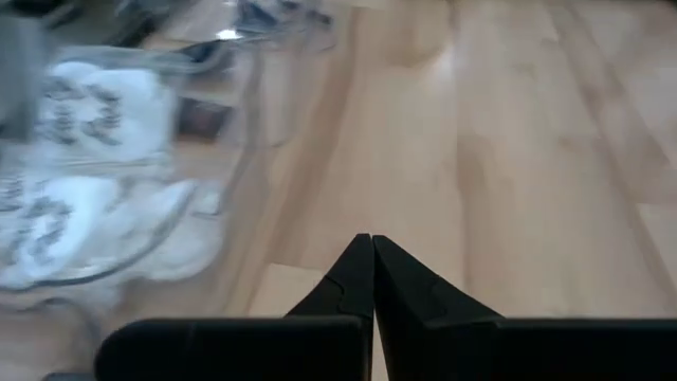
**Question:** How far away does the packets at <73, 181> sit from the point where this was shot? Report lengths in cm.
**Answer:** It's about 22.0 centimeters away.

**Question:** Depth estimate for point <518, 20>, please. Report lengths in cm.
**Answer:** Looks like 47.5 centimeters.

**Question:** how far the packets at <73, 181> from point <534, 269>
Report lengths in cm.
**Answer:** ~31.4 centimeters

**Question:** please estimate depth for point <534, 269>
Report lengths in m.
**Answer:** It's about 0.235 meters away.

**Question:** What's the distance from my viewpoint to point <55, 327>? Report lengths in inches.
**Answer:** About 8.2 inches.

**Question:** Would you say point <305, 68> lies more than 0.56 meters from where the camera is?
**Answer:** No.

